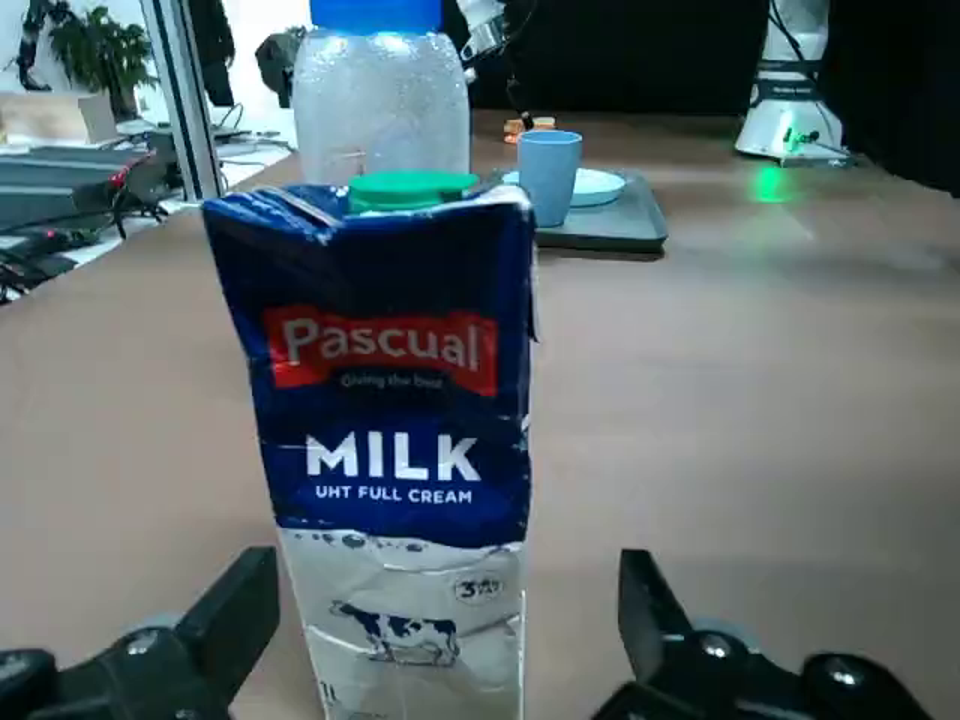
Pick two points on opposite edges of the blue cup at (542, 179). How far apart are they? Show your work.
Actual span ≈ 6.8 cm
Edges: (519, 179), (575, 179)
Apparent span = 575 − 519 = 56 px
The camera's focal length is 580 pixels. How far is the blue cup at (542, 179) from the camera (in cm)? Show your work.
Distance = focal length × actual span ÷ apparent span = 580 × 6.8 ÷ 56 = 70.4 cm
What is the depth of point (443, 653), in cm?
17.7
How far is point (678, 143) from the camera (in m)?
1.34
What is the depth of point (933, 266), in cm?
66.1
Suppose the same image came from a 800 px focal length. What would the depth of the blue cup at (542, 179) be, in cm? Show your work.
Distance = focal length × actual span ÷ apparent span = 800 × 6.8 ÷ 56 = 97.1 cm
